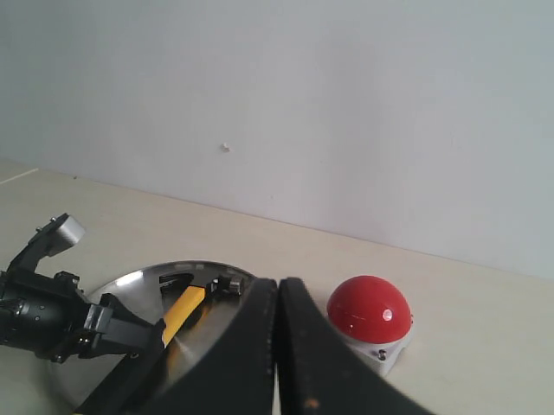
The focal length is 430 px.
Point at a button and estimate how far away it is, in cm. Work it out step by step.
Position in the image: (370, 312)
Edge pixels: (338, 286), (405, 346)
Size in the image = √((405 − 338)² + (346 − 286)²) = 90 px
Physical size ≈ 9.6 cm
Distance from the camera = focal length × physical size / size in the image = 430 × 9.6 / 90 = 45.9 cm
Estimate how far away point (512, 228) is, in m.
0.59
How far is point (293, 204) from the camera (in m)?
0.73
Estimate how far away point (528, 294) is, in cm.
57.1
